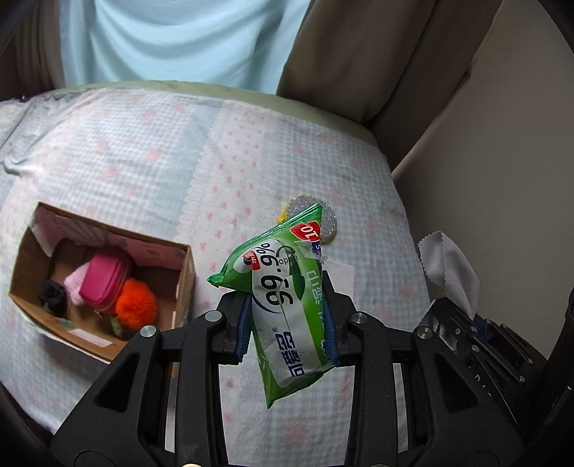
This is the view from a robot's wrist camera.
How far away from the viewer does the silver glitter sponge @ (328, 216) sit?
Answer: about 44.4 centimetres
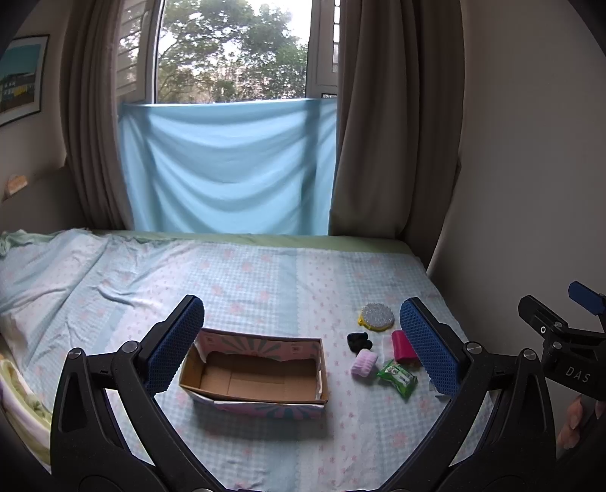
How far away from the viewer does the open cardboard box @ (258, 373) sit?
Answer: about 50.9 centimetres
